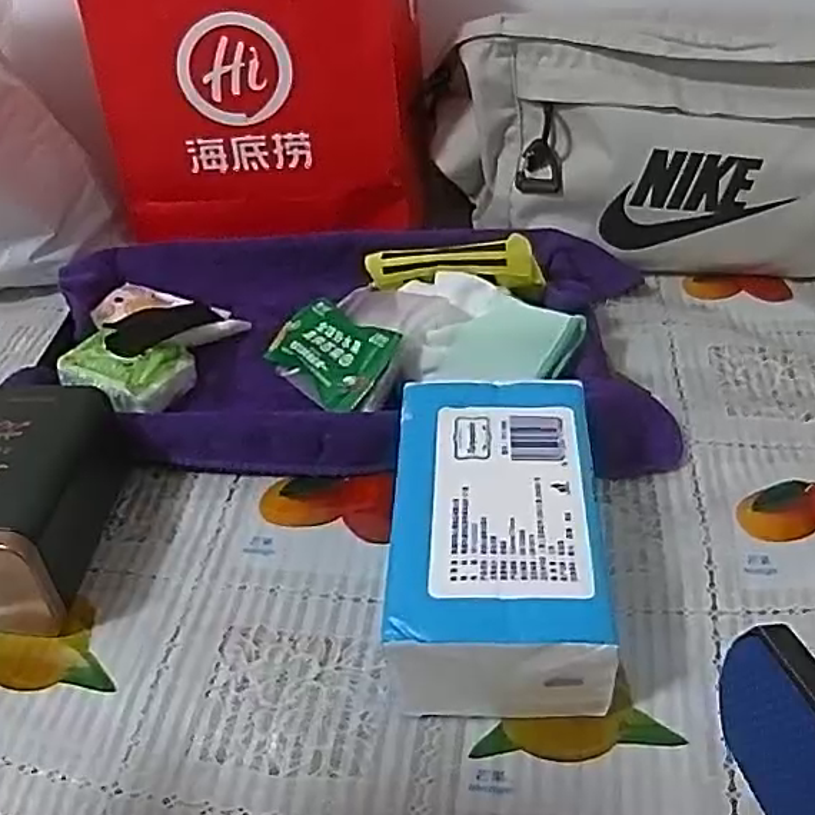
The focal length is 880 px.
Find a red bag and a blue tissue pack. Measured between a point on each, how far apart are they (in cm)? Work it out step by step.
Red bag: at (250, 32), depth ~ 57.3 cm
Blue tissue pack: at (496, 586), depth ~ 32.5 cm
Difference in the image plane ~ 34.1 cm
Depth difference = 57.3 - 32.5 = 24.8 cm
Total distance = sqrt(difference in the image plane**2 + depth difference**2) = sqrt(34.1**2 + 24.8**2) = 42.2 cm
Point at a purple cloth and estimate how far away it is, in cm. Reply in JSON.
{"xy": [243, 418], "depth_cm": 45.8}
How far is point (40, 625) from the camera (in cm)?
38.9
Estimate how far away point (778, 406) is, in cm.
47.7
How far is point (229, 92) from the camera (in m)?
0.601
